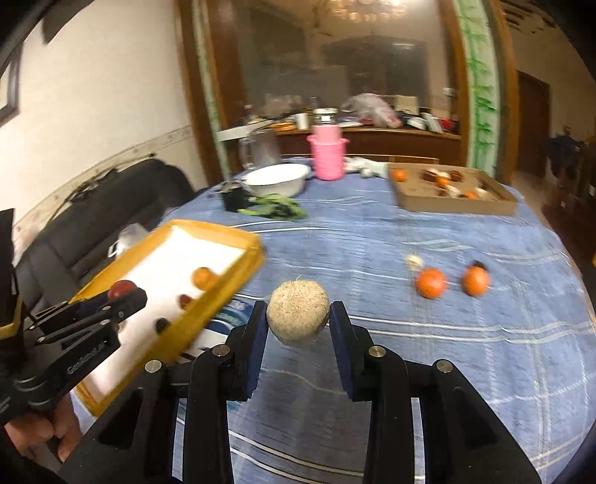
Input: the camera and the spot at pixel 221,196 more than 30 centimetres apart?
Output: yes
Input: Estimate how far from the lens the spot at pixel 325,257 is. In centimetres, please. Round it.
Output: 32 centimetres
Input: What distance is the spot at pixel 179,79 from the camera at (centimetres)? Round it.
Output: 119 centimetres
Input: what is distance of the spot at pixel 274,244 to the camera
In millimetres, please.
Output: 362 millimetres
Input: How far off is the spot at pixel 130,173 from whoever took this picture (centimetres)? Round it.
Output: 94 centimetres
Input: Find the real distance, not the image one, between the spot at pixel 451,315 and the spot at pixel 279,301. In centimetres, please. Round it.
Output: 21 centimetres
